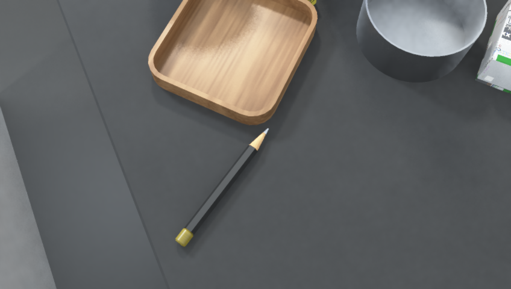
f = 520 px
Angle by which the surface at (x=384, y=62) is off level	89°
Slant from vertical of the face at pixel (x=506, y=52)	90°
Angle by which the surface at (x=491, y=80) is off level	90°
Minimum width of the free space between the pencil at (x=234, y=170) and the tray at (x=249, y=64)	0.007m
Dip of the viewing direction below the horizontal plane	69°
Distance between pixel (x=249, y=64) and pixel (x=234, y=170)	0.093m
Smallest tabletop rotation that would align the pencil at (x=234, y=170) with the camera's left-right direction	54°
